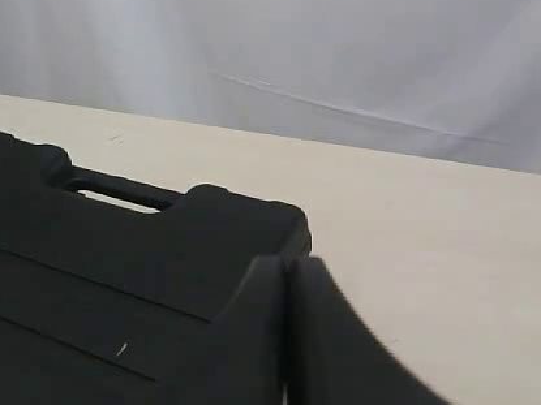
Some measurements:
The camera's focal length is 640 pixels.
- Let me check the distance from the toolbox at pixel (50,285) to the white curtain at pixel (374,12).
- 32.4 inches
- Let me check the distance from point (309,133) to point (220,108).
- 6.9 inches
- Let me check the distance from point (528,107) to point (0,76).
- 39.5 inches
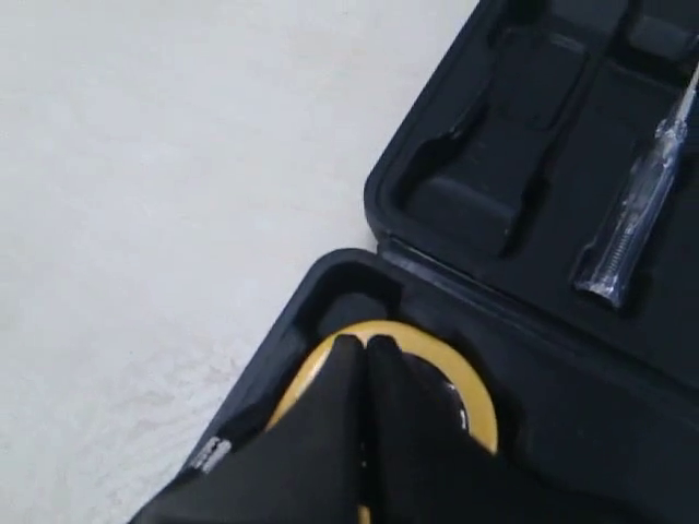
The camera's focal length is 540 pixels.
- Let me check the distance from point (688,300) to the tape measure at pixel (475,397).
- 2.9 inches
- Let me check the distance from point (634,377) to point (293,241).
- 4.7 inches
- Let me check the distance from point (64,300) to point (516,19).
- 8.1 inches
